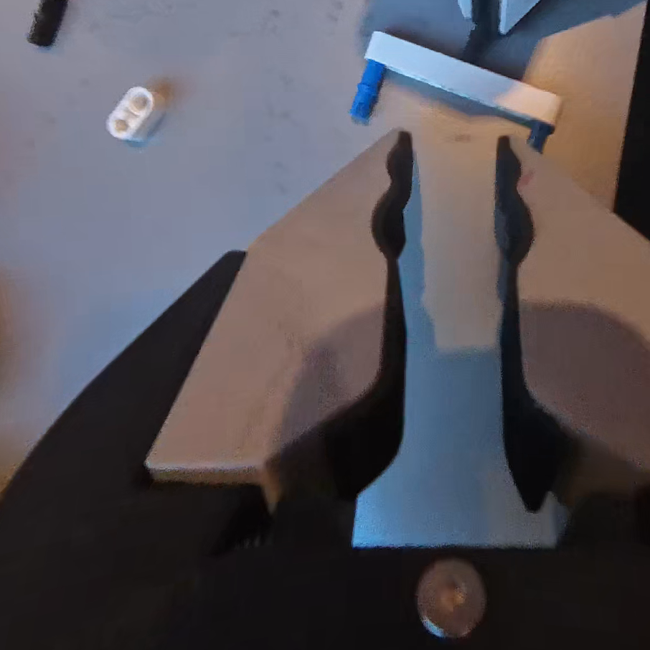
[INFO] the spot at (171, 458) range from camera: 75mm.
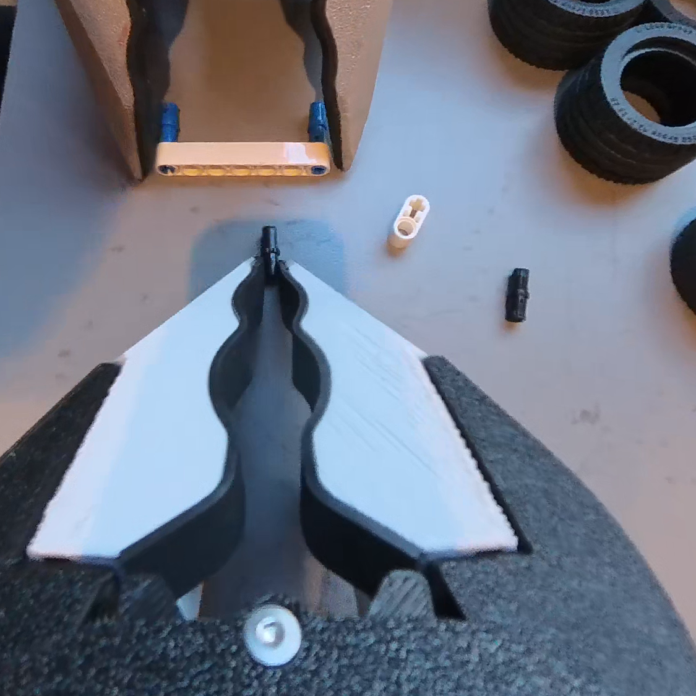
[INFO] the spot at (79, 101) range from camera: 152mm.
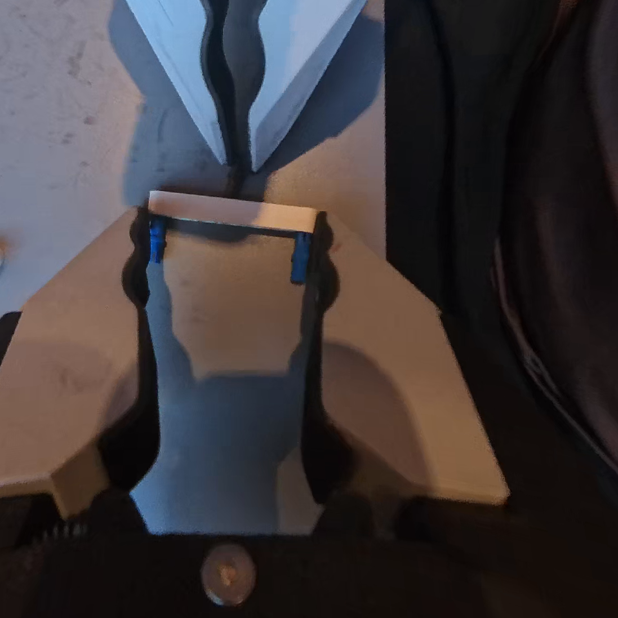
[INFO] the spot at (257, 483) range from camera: 160mm.
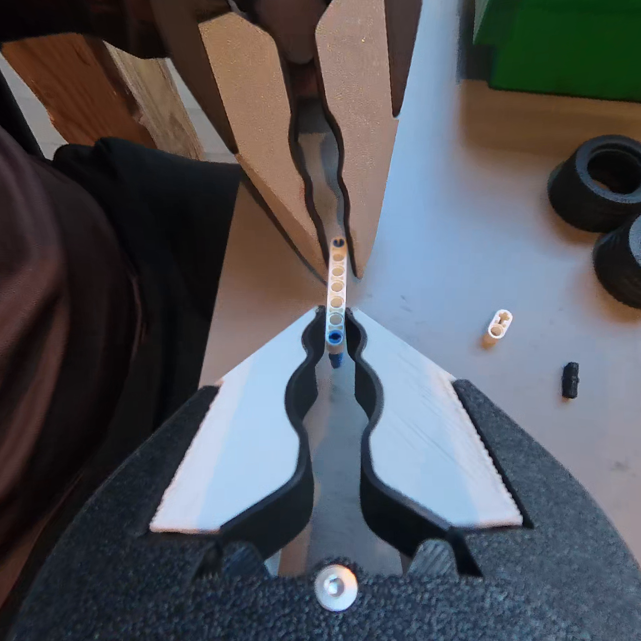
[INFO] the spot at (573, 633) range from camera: 43mm.
